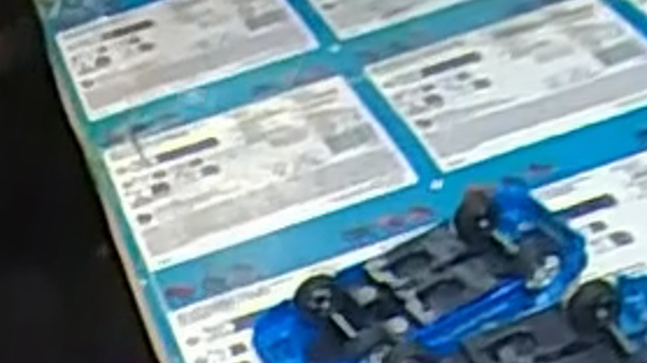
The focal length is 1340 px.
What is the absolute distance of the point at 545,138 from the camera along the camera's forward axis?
0.71 m

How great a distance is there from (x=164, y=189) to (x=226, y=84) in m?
0.10

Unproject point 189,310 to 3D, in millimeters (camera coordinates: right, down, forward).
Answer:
(-60, 58, 601)

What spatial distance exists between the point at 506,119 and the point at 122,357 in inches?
14.41

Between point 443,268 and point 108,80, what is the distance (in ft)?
1.06

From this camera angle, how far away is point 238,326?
0.59m

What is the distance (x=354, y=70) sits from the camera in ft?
2.54

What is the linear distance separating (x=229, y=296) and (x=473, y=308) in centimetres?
13.2

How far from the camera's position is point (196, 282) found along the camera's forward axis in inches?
24.23

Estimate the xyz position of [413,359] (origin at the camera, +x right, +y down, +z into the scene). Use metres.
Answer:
(0.033, 0.067, 0.503)

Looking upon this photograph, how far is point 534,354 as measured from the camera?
50.4 cm

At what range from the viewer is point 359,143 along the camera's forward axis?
2.326 feet

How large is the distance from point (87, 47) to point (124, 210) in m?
0.19

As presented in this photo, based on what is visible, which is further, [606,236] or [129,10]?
[129,10]

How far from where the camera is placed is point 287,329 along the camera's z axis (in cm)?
54.5

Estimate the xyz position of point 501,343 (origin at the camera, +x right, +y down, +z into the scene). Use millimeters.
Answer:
(67, 61, 512)

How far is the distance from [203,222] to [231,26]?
21.6cm

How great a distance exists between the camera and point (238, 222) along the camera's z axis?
658 mm

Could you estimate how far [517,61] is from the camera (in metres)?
0.76
